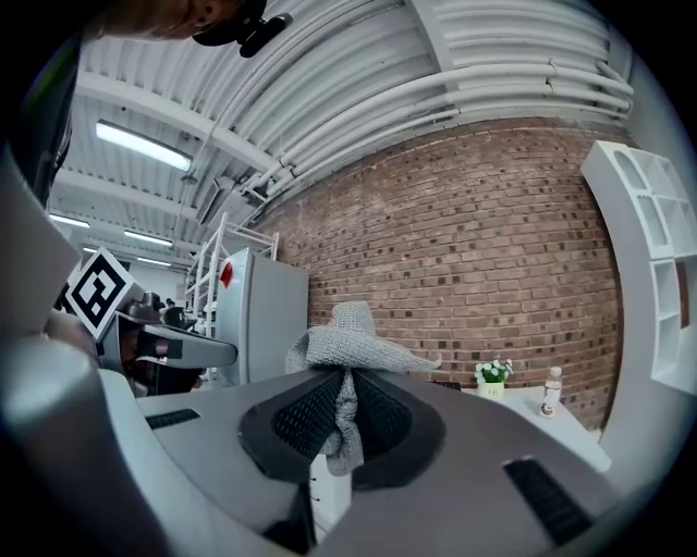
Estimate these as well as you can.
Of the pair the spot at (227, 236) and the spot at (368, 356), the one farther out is the spot at (227, 236).
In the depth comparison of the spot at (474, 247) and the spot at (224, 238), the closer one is the spot at (474, 247).
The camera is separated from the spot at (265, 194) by 5.7 ft.
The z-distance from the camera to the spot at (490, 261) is 2.3 ft.
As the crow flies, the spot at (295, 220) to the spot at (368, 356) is 6.0 ft.
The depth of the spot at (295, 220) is 5.5 ft.
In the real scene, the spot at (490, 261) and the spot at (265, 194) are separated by 7.4 ft, point to point.
